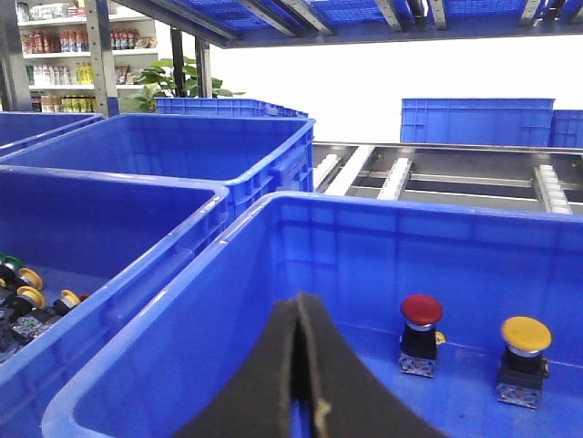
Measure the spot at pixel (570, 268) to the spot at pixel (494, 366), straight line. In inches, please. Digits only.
4.9
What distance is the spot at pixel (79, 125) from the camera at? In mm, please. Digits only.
888
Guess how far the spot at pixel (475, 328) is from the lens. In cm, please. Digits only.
46.9
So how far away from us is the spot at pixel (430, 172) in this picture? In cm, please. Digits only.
110.9
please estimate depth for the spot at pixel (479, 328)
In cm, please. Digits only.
46.8
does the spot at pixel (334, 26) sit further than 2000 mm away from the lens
Nope
